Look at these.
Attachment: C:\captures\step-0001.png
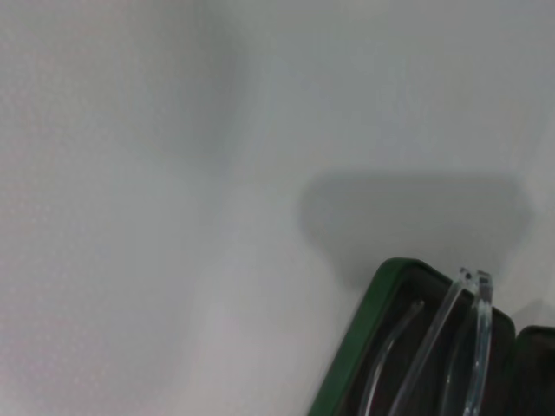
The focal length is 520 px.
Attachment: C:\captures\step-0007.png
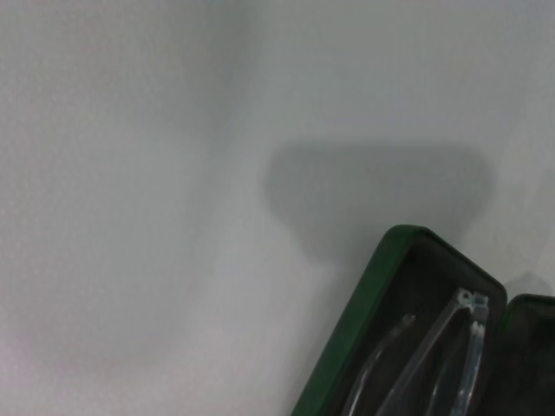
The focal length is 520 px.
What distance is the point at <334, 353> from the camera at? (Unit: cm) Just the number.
20.9
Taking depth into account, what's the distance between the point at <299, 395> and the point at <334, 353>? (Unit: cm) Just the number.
2.3
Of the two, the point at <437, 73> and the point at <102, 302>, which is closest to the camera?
point at <102, 302>
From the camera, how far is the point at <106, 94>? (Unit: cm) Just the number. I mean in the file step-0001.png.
19.5
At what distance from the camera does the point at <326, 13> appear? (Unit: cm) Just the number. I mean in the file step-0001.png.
22.2
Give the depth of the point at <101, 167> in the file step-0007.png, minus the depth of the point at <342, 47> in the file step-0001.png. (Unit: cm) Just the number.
-3.5
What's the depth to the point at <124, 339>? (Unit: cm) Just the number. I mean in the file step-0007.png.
19.0
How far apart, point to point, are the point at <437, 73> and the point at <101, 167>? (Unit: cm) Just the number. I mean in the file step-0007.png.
14.9
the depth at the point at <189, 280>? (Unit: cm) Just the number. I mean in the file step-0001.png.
19.9
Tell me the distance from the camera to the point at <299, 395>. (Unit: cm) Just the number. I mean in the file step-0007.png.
21.2
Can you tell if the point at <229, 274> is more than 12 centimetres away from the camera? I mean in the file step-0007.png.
yes
